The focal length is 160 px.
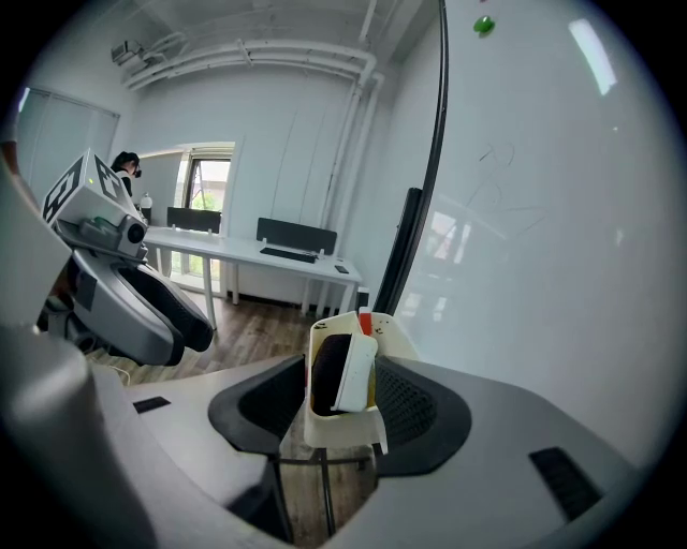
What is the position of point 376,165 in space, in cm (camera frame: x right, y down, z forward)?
(37.7, -118.8, 153.6)

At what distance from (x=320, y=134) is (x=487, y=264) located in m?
1.992

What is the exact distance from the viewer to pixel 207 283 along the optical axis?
1084 millimetres

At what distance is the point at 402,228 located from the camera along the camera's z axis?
198 millimetres

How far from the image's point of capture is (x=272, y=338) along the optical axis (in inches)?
55.39

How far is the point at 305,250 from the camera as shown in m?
1.631

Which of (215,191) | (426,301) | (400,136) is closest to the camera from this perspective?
(426,301)

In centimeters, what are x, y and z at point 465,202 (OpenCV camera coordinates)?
(10.7, -6.3, 11.2)

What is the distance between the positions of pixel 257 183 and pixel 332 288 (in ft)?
4.707

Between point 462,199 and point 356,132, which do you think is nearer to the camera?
point 462,199

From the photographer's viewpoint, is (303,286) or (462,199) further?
(303,286)

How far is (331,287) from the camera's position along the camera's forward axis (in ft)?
6.225

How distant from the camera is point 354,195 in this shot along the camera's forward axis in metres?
1.619

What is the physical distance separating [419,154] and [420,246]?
102.2 centimetres

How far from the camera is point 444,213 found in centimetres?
13.7

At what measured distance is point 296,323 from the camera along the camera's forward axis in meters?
1.715

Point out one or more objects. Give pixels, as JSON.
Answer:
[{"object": "whiteboard box", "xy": [338, 431]}, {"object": "eraser", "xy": [325, 373]}]

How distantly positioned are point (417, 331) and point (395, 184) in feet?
4.064
